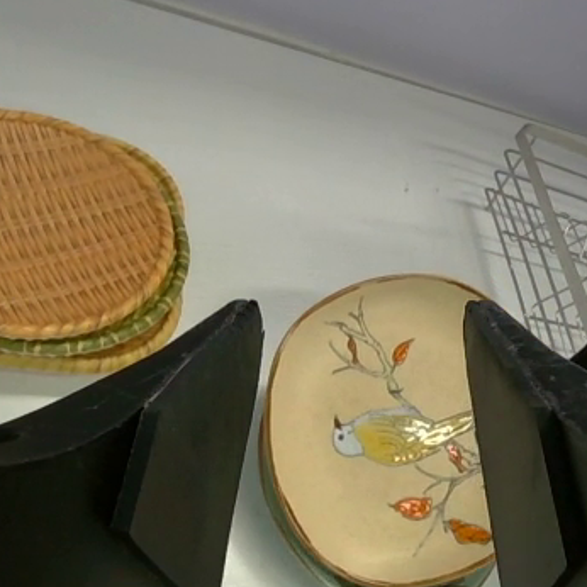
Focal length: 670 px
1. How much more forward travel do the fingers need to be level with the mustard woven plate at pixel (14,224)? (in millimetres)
190 millimetres
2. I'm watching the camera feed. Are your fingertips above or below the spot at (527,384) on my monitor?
Above
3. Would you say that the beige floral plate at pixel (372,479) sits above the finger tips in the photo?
No
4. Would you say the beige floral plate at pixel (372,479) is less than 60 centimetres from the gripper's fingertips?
Yes
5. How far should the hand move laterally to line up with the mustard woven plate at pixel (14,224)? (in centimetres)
Left: 23.0 centimetres
